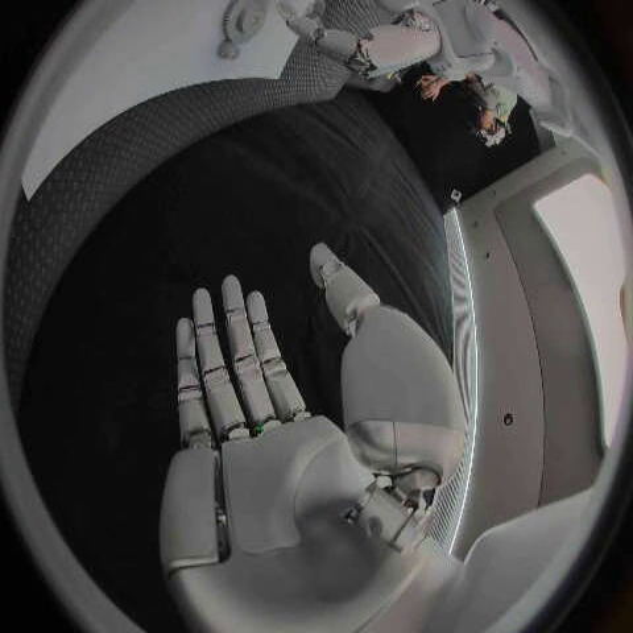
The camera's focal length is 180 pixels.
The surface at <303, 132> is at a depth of 30.4in.
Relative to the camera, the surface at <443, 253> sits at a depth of 66.0in.
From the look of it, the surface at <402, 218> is 45.2in from the camera.
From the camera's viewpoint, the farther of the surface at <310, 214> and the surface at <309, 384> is the surface at <310, 214>.
